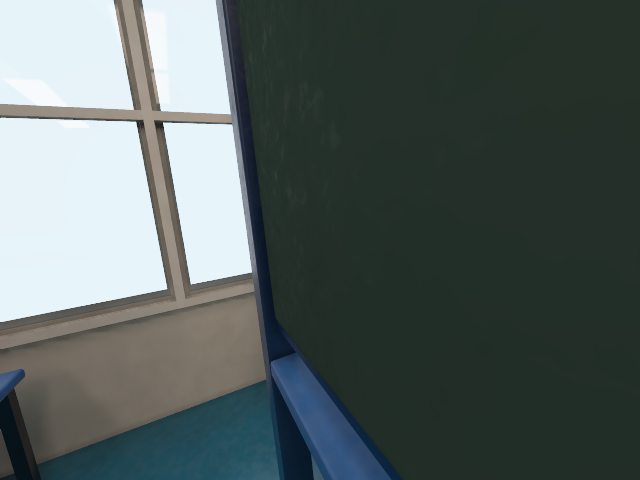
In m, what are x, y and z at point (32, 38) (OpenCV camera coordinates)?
(-1.655, -1.160, 1.549)

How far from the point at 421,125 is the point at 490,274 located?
124mm

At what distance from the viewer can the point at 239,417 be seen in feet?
6.59

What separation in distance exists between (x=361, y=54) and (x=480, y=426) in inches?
13.51

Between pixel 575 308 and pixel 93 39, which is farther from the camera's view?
pixel 93 39

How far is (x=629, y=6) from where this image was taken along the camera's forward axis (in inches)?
4.39

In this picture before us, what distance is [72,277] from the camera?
1737mm

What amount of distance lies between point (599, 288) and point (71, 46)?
2514 mm

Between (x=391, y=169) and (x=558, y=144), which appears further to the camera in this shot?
(x=391, y=169)

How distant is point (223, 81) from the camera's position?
78.80 inches

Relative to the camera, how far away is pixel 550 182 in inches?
5.69

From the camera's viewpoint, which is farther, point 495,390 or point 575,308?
point 495,390

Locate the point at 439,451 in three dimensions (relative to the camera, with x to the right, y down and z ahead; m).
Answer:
(0.112, 0.198, 0.252)

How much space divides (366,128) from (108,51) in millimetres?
2257

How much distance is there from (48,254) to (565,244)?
93.70 inches

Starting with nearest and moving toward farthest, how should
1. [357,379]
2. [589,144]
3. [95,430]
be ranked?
1. [589,144]
2. [357,379]
3. [95,430]

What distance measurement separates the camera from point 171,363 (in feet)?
6.76

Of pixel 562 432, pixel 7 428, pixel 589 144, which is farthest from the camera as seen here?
pixel 7 428

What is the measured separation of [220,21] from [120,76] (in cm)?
153.6

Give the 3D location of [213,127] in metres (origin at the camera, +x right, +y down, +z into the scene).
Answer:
(-0.793, -0.838, 2.004)

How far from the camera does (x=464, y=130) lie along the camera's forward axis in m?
0.18

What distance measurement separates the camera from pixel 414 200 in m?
0.23

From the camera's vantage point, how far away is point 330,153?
35.1 centimetres
